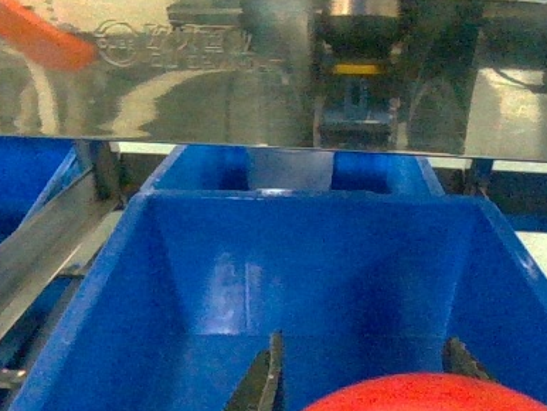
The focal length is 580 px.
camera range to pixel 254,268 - 610 mm.
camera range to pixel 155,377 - 544 mm.
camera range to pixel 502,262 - 489 mm.
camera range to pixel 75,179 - 958 mm.
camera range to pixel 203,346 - 628 mm.
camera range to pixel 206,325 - 641 mm.
